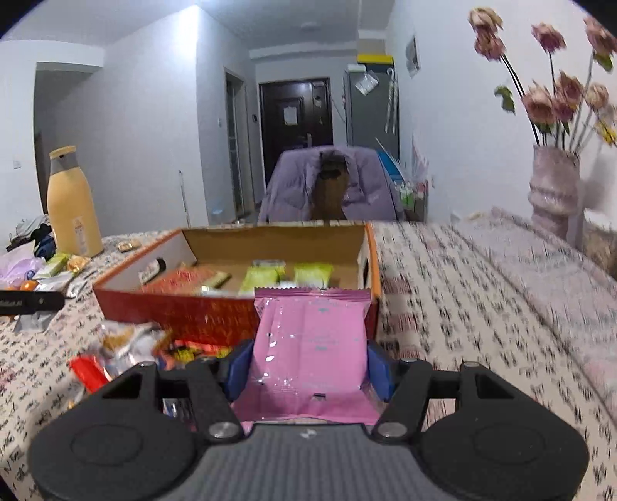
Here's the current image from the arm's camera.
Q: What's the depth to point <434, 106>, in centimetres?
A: About 148.3 cm.
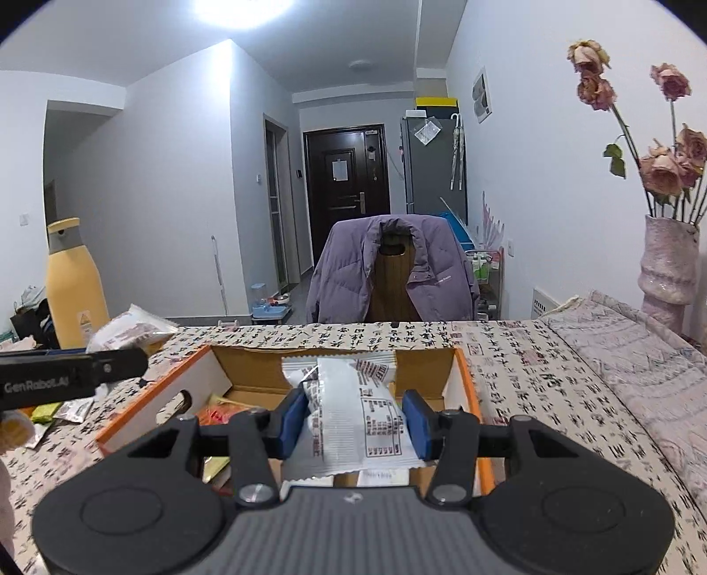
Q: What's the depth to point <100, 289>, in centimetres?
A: About 55.4 cm.
